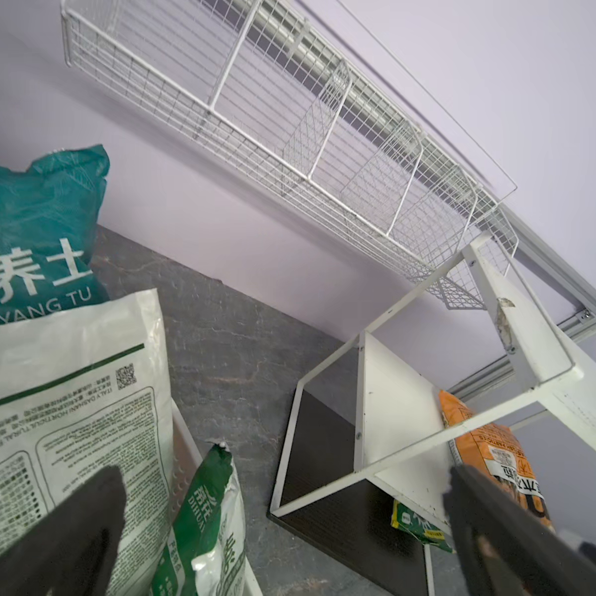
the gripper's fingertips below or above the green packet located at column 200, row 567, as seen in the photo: above
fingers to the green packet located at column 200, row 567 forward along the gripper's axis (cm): 4.4
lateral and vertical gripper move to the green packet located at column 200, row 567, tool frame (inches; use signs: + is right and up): -1.9, -5.2
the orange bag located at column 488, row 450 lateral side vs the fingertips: right
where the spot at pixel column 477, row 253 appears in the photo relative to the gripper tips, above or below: above
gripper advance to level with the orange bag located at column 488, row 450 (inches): 8.7
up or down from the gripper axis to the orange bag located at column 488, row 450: down
